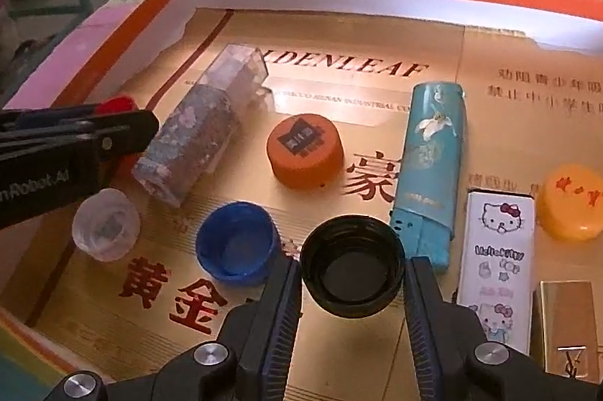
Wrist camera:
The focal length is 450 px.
Input: Would rotating the camera to the right push the cartoon-cat lighter seen at (497, 263) further from the centre of view?
Output: no
Input: The teal lighter seen at (429, 166) is not as close as the orange-yellow cap seen at (574, 202) to which side edge of the photo, left or right?
Output: right
Input: If this image were split down the middle into two tiles, which tile would lack the orange-yellow cap seen at (574, 202), left or right?
Output: left
Input: If the gold lighter seen at (569, 335) were knocked straight sideways toward the closer of the photo's left and right edges, which edge would it head for, right or left?
Output: right
Input: In standard image coordinates, is the x value of the teal lighter seen at (429, 166) less than half the image width?
Output: no
Input: In a horizontally flipped copy of this photo, is the blue cap seen at (236, 242) to the right or left of the gold lighter seen at (569, 335)?
Output: right
